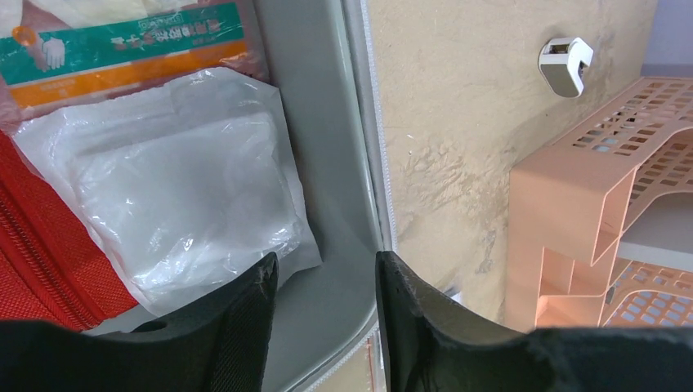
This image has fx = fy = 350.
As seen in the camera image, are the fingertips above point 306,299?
Yes.

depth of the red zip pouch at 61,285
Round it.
14 cm.

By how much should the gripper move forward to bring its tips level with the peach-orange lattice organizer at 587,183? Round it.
14 cm.

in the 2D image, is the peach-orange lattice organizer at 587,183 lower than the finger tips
No.

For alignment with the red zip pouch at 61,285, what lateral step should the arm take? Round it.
Left by 11 cm.

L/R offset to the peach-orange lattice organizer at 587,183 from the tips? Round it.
Right by 22 cm.

